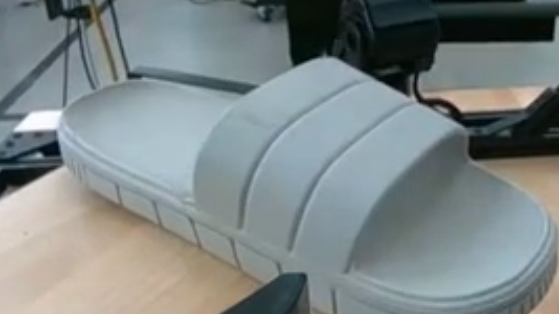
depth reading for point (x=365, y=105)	25.9 centimetres.
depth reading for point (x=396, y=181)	23.1 centimetres.
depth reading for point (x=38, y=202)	34.1 centimetres.
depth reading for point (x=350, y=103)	26.1 centimetres.
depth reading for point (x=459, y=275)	22.3 centimetres.
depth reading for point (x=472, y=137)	64.6 centimetres.
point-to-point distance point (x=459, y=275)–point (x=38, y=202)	20.9 centimetres.
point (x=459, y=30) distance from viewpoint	93.3 centimetres.
